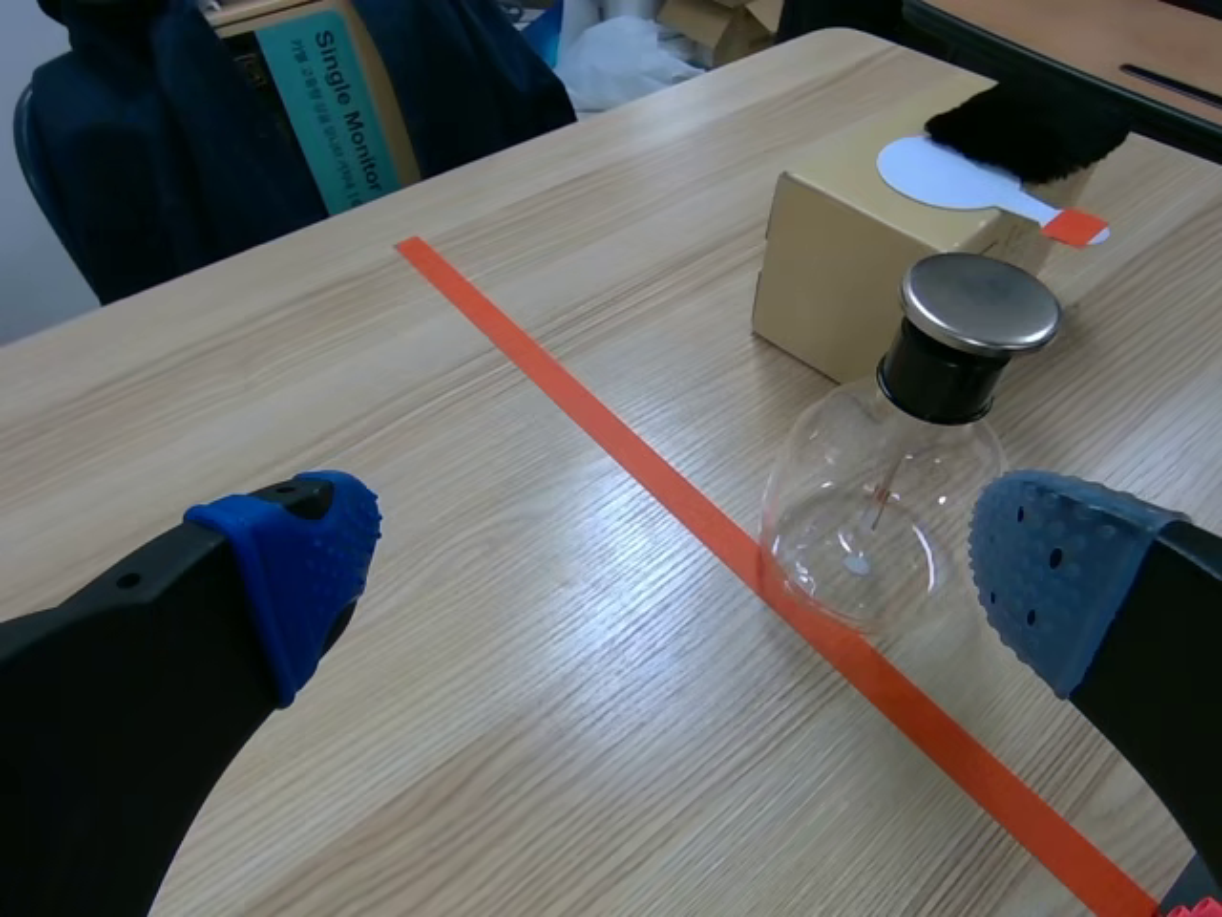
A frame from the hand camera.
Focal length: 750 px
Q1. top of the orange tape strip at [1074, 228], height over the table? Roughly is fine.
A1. 11 centimeters.

